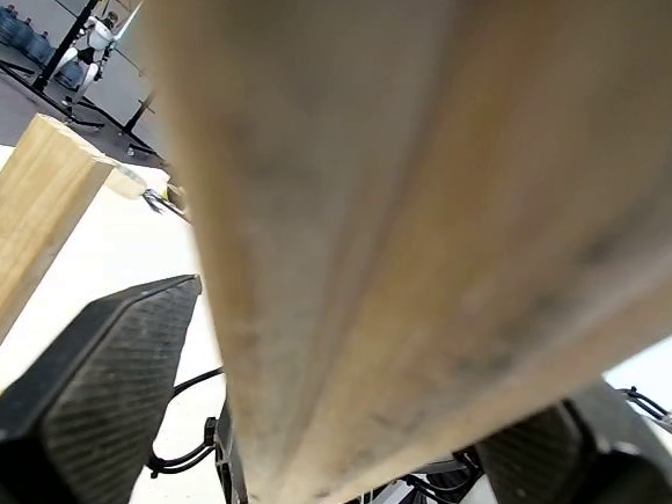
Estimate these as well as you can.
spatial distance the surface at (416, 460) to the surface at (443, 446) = 0.8 cm
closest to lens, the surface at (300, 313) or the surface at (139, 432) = the surface at (300, 313)
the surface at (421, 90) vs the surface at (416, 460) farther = the surface at (416, 460)
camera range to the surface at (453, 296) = 4.2 cm
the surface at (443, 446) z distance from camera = 6.8 cm
